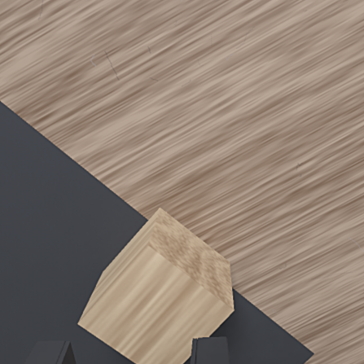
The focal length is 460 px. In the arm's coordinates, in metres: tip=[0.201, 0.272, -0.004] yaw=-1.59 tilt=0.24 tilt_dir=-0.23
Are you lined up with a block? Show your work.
Block: at (160, 295)
Going straight down, the gripper lands at: (145, 312)
Offset right in the picture ≈ 0.005 m
Offset up in the picture ≈ 0.005 m
Picture right, in the arm's axes = (cos(yaw), sin(yaw)) = (cos(-1.59), sin(-1.59)) = (-0.019, -1.000)
Picture up, in the arm's axes = (-sin(yaw), cos(yaw)) = (1.000, -0.019)
Move = offset right × picture right + offset up × picture up = 0.005 × (-0.019, -1.000) + 0.005 × (1.000, -0.019) = (0.005, -0.005) m
Goal = tip + move = (0.201, 0.272) + (0.005, -0.005) = (0.206, 0.267) m
Distance to move = √(0.005² + (-0.005)²) = 0.007 m
Lined up (within 0.02 m)? 0.007 < 0.02, so yes
